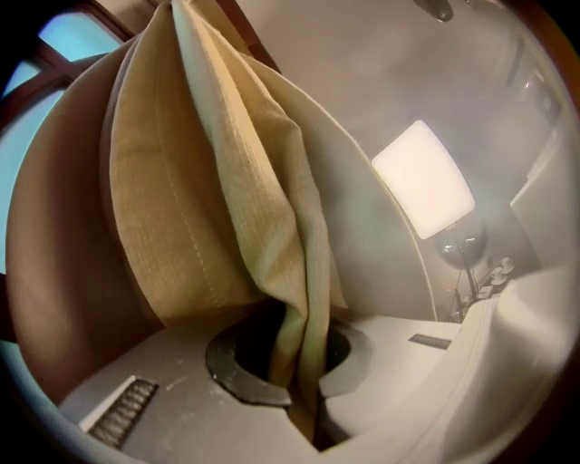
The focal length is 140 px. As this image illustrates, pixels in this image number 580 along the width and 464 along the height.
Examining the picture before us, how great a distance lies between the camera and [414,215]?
42.5cm

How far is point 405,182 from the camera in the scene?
0.421 meters

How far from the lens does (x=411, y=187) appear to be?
0.410 metres
